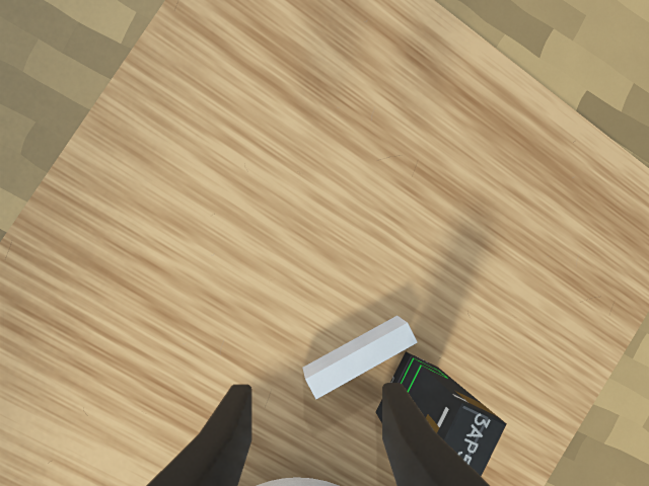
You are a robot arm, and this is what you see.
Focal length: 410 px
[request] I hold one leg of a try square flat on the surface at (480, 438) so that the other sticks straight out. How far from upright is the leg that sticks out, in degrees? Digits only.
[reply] 0
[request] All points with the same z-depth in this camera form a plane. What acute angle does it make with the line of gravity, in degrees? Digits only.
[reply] 82
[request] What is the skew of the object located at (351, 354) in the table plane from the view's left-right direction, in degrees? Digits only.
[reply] 27
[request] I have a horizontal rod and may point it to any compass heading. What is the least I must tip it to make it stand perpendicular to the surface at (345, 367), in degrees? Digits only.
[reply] 90
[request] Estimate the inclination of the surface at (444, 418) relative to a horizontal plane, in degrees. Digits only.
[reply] 90
